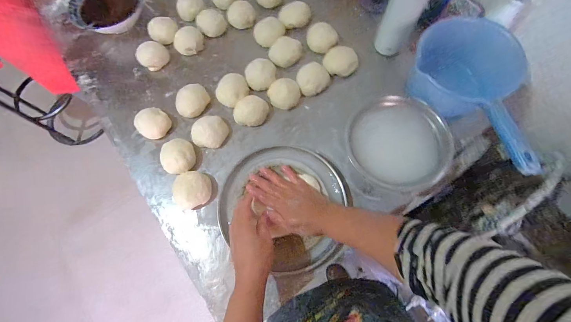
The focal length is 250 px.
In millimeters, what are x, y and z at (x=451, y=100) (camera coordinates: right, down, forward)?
(362, -131, 542)

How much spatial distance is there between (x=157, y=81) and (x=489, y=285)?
683mm

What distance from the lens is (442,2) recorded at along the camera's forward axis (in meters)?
0.554

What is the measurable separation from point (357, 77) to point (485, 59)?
0.781ft

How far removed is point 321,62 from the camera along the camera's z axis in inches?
22.87

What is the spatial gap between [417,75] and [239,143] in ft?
1.428

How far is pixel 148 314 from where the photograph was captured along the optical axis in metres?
1.239

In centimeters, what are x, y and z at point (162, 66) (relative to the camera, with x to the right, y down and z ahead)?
(-30.0, -22.8, 60.6)

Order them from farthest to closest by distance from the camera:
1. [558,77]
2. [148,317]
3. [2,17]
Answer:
[148,317] > [2,17] > [558,77]

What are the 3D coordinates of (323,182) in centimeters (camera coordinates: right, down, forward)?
(7.4, 4.2, 48.9)

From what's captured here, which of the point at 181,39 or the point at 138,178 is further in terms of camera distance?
the point at 181,39

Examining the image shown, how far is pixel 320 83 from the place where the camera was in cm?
55.5

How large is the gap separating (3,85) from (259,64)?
1.518 metres

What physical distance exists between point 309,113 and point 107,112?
46.2 centimetres

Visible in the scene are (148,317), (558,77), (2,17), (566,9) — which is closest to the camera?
(566,9)

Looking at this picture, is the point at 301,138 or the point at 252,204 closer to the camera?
the point at 252,204

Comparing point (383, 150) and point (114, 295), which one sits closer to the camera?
point (383, 150)

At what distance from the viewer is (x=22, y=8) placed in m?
0.783

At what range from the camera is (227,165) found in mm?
527

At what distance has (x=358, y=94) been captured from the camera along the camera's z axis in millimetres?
554

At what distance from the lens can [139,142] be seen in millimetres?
552

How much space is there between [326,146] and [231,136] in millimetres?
207

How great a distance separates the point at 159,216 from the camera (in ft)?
1.627
